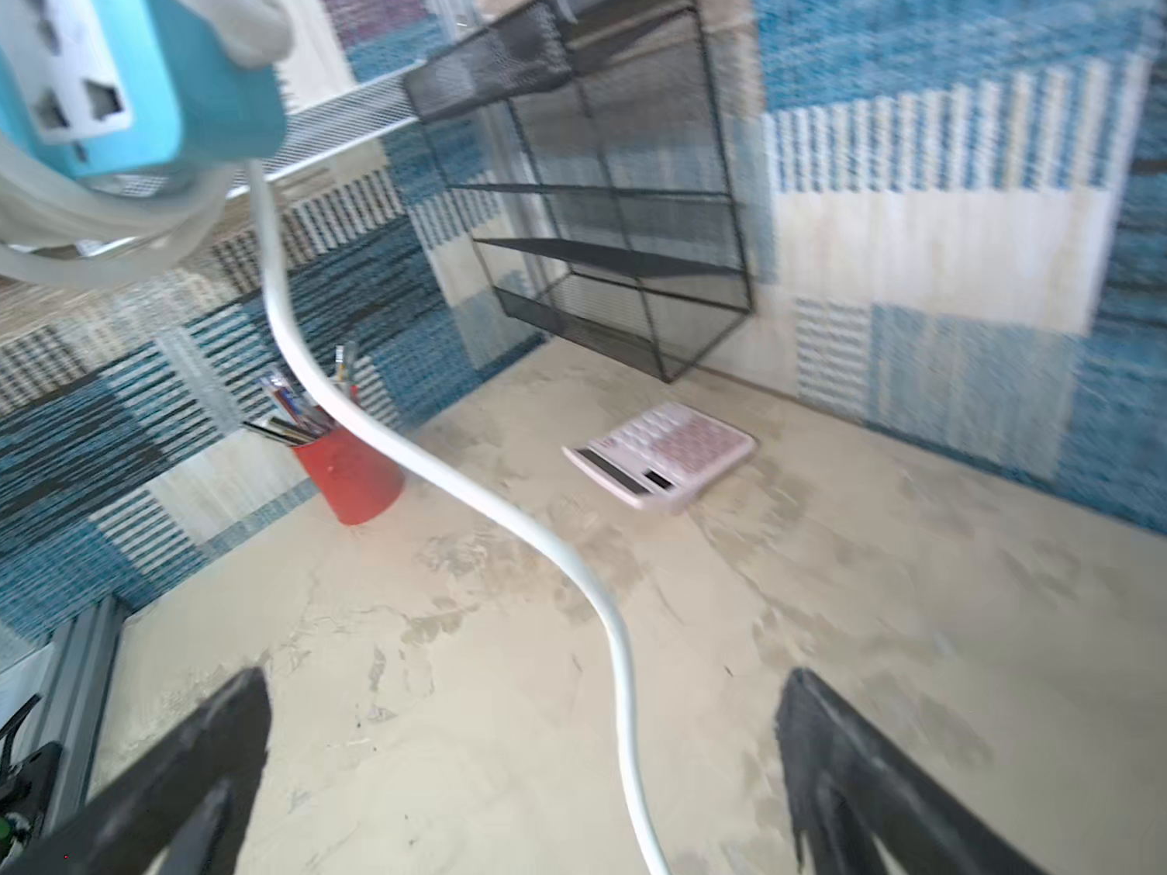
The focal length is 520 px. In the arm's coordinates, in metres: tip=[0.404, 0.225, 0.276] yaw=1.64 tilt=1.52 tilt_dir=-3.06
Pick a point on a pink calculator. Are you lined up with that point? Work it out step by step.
Pink calculator: pixel (664, 454)
Going straight down, the gripper lands: below the picture
Offset right in the picture ≈ 0.058 m
Offset up in the picture ≈ 0.352 m
Picture right, in the arm's axes = (cos(yaw), sin(yaw)) = (cos(1.64), sin(1.64)) = (-0.069, 0.998)
Picture up, in the arm's axes = (-sin(yaw), cos(yaw)) = (-0.998, -0.069)
Move = offset right × picture right + offset up × picture up = 0.058 × (-0.069, 0.998) + 0.352 × (-0.998, -0.069) = (-0.355, 0.034) m
Target = tip + move = (0.404, 0.225) + (-0.355, 0.034) = (0.049, 0.259) m
Distance to move = √((-0.355)² + 0.034²) = 0.357 m
Lined up (within 0.02 m)? 0.357 ≥ 0.02, so no
